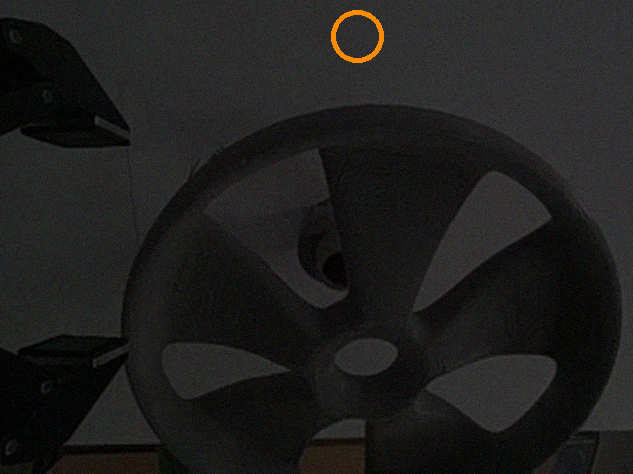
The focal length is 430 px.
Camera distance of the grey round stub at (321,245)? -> That's 338 mm.
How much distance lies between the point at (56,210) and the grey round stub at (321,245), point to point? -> Best guess: 277 mm.
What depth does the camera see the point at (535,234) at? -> 249 mm, roughly.
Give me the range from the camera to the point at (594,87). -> Approximately 411 mm.
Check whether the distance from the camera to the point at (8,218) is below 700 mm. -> yes
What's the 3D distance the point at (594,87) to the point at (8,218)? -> My estimate is 588 mm.
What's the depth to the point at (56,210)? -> Close to 419 mm.
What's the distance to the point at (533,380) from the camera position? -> 528 mm from the camera.
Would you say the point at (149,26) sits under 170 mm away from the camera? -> no
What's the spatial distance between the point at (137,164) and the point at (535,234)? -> roughly 346 mm
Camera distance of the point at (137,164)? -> Depth: 409 mm.
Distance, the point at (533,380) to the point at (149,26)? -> roughly 572 mm
